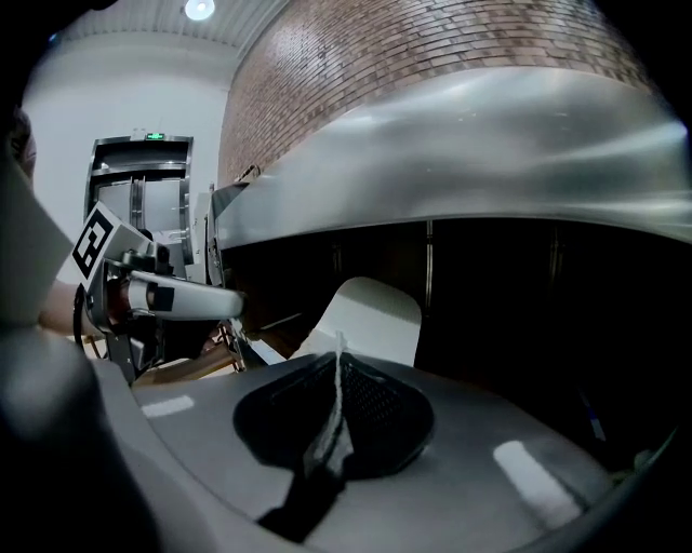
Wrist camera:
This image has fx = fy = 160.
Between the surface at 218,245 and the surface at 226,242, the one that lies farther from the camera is the surface at 218,245.
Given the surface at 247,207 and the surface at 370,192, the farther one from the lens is the surface at 247,207.
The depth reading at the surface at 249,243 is 201 millimetres.
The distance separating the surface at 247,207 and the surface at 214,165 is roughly 3633 millimetres.
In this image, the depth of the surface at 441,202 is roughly 60 millimetres.
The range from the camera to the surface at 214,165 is 2234 millimetres.
